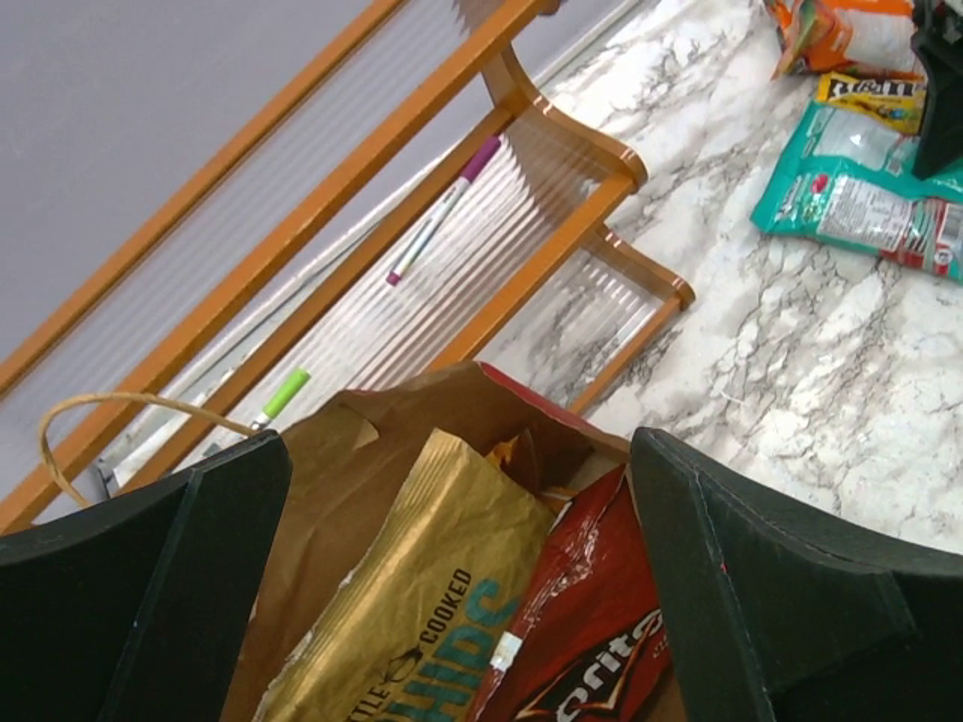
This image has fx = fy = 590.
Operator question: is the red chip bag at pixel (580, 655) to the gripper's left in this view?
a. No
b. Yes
a.

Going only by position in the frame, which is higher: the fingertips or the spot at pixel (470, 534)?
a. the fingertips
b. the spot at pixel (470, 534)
a.

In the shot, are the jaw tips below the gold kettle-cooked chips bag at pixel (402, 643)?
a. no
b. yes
a.

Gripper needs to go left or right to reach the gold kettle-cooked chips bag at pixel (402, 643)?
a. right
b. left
b.

